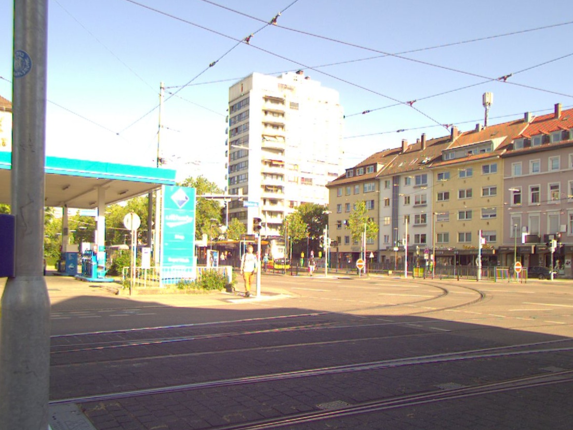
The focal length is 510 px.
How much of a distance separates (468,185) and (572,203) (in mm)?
13353

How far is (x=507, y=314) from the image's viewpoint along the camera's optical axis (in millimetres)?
12506

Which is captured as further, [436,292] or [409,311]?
[436,292]

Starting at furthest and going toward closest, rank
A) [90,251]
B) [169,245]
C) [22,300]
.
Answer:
[90,251] > [169,245] > [22,300]

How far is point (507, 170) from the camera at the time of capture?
65.6 metres

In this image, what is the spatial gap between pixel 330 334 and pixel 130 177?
16.7 m

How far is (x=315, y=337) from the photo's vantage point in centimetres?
847

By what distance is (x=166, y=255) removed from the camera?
19328 mm

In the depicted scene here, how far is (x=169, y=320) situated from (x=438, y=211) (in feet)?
222

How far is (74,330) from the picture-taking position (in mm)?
8455

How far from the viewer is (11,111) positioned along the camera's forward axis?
1.55 m

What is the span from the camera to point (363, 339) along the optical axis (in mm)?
8304

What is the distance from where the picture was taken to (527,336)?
928 centimetres

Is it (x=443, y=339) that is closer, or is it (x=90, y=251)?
(x=443, y=339)

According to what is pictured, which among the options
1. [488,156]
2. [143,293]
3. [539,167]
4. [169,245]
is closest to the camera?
[143,293]

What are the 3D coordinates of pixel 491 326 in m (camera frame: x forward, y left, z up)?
(10.31, -4.02, -2.14)

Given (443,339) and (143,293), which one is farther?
(143,293)

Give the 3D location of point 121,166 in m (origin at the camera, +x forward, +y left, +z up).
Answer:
(22.68, 7.45, 2.10)

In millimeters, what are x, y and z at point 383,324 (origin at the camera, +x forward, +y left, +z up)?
(10087, -1873, -2080)

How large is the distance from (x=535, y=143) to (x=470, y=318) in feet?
186

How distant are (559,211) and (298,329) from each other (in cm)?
5921

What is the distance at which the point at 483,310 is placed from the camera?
43.9 ft

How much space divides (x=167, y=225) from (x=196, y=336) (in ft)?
39.1
